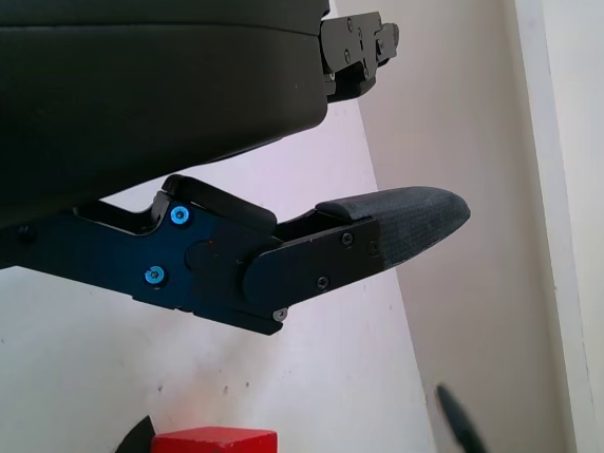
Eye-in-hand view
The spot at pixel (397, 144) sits 48 cm from the camera.
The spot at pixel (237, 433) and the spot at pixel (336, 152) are 28 cm apart.
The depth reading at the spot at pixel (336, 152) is 41 cm.
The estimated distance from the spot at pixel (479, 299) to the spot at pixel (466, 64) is 30 cm.
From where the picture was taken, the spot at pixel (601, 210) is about 47 cm away.
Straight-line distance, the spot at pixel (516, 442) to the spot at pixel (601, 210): 39 cm.
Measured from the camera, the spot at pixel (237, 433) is 20 cm away.
